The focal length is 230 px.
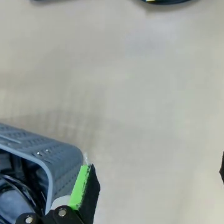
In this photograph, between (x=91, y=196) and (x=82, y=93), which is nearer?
(x=91, y=196)

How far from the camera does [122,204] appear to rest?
0.321m

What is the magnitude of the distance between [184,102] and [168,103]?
24 millimetres

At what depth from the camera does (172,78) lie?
0.999 feet

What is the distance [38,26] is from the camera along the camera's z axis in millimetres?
342

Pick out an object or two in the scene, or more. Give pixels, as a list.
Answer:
- basket [19,147]

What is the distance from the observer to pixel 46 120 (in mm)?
341

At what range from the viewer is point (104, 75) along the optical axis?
1.058 feet

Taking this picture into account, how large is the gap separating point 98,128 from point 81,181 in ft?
0.673

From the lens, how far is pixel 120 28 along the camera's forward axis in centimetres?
31.7

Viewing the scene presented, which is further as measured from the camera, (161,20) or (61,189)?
(161,20)

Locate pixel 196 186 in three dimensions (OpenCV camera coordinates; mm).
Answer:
(121, 108, 300)

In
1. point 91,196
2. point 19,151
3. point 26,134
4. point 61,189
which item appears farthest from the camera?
point 26,134

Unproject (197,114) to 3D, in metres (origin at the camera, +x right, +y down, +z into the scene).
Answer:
(0.118, 0.003, 0.299)

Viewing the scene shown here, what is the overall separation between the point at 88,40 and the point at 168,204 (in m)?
0.271

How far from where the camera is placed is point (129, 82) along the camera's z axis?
1.036 feet

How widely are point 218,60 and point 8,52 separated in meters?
0.335

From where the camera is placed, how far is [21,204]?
351mm
